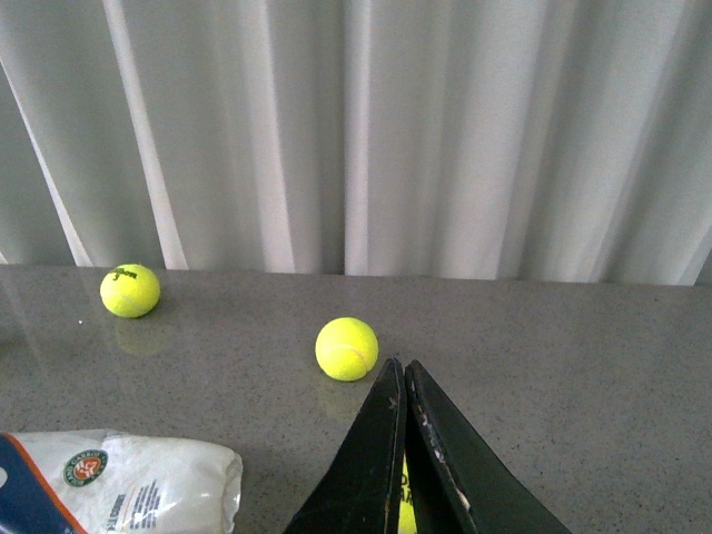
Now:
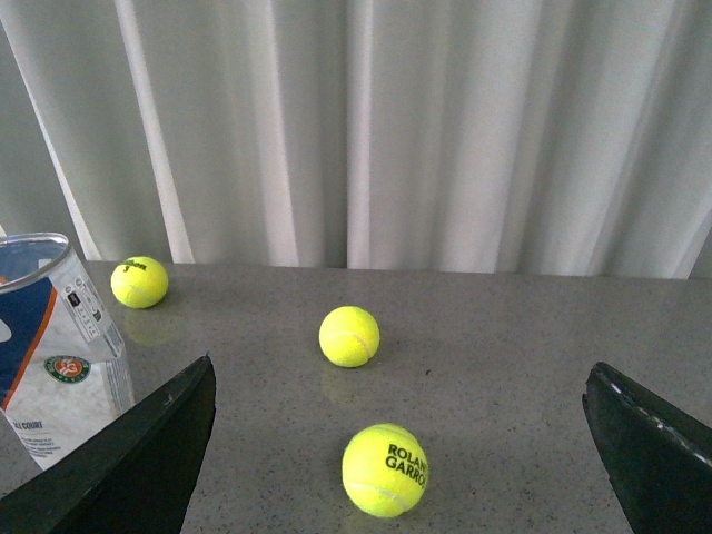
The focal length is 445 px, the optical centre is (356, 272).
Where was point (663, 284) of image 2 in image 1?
[669, 291]
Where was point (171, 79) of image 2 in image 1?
[163, 81]
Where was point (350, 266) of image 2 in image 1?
[348, 272]
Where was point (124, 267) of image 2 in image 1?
[113, 275]
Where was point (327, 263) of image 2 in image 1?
[324, 269]
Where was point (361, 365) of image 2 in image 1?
[359, 378]
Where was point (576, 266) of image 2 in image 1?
[580, 272]
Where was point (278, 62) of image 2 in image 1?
[273, 64]
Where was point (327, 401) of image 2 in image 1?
[324, 417]
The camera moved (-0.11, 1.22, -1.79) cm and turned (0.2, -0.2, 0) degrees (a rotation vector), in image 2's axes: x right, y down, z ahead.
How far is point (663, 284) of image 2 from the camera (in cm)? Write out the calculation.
Match in image 1: (669, 291)
Lens distortion: small
Corrected for the turn = (669, 291) rotated by (-0.2, 0.2, 0) degrees = (671, 293)
Shift in y = 293 - 284 = 9 px, too small to triangulate
Depth ≈ 69.1 cm
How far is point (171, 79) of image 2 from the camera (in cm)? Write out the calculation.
Match in image 1: (163, 81)
Lens distortion: small
Corrected for the turn = (163, 81) rotated by (-0.2, 0.2, 0) degrees = (165, 83)
Shift in x = 165 - 171 = -6 px, too small to triangulate
Depth ≈ 55.2 cm
